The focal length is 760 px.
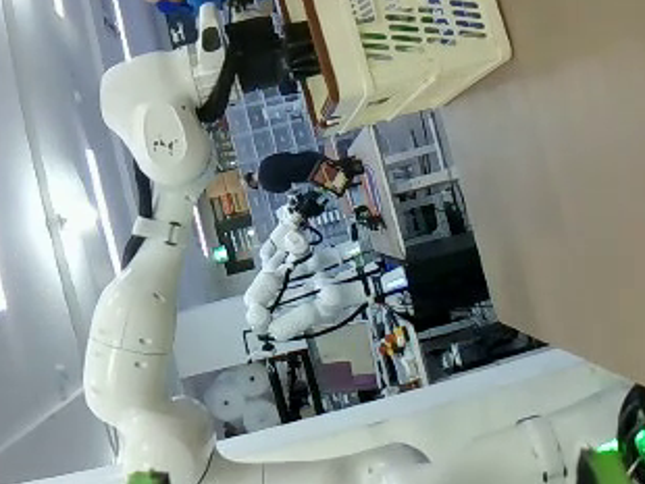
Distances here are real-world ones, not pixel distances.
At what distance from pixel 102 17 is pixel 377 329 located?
10.770 feet

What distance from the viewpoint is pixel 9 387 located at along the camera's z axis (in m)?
3.221

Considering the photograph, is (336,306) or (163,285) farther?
(336,306)

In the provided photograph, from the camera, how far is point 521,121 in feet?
2.581

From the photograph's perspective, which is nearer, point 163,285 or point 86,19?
point 163,285

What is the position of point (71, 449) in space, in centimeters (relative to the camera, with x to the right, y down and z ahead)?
(-129.7, 107.6, 366.1)

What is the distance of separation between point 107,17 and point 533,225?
5.166m

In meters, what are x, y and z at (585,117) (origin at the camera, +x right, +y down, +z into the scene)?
(0.225, -0.107, 0.613)

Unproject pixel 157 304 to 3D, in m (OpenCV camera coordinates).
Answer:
(-0.204, 0.077, 0.913)

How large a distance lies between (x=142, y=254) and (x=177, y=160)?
124 millimetres

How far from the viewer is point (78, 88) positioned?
5008 millimetres

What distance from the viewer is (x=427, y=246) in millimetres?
3303

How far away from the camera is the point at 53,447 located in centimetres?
345.6

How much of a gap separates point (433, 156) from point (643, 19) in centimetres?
320.3

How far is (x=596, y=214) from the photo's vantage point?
645mm

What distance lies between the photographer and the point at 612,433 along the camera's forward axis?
3.019ft

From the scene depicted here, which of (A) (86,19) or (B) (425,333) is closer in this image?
(B) (425,333)

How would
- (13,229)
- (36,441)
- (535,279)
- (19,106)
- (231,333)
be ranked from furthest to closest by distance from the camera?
(231,333) > (19,106) > (13,229) > (36,441) > (535,279)

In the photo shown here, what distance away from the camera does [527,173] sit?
0.810m

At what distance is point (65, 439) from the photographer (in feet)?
11.922

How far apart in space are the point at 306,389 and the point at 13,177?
2.159m

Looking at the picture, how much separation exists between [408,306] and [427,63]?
2741mm

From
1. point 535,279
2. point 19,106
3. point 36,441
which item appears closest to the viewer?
point 535,279
